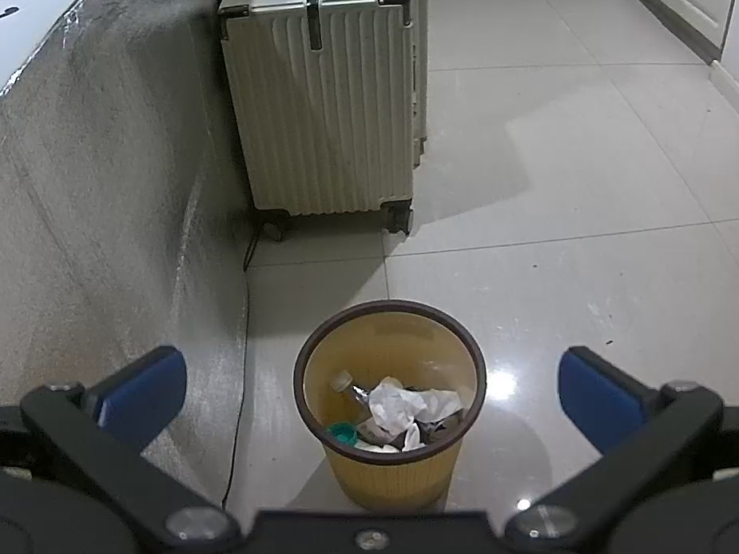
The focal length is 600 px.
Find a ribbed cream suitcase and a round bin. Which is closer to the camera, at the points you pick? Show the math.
Ribbed cream suitcase: pixel (317, 41), depth: about 101.6 cm
Round bin: pixel (411, 341), depth: about 86.3 cm
Compare the depths: 86.3 < 101.6
Closer to the camera: round bin
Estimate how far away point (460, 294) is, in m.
1.178
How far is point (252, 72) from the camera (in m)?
1.049
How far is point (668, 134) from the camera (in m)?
1.560
